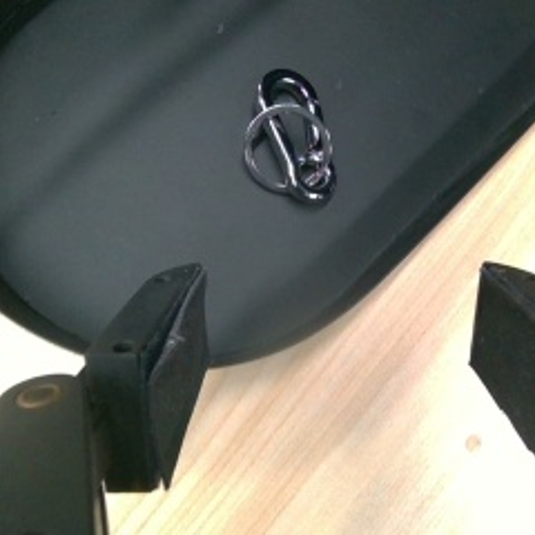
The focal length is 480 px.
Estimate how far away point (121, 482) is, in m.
0.07
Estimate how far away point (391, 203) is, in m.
0.18
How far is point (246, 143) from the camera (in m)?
0.17
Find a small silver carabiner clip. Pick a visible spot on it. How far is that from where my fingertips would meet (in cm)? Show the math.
Where the fingertips would meet: pixel (338, 295), depth: about 11.2 cm
Small silver carabiner clip: pixel (308, 174), depth: about 17.5 cm
Ahead = object depth - fingertip depth = 17.5 - 11.2 = 6.3 cm
Right of the fingertips: about -0.5 cm
Down from the fingertips: about -4.0 cm
Straight-line distance = sqrt(ahead^2 + right^2 + down^2) = sqrt(6.3^2 + (-0.5)^2 + (-4.0)^2) = 7.5 cm
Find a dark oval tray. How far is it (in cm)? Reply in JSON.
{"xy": [76, 101], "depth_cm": 16.7}
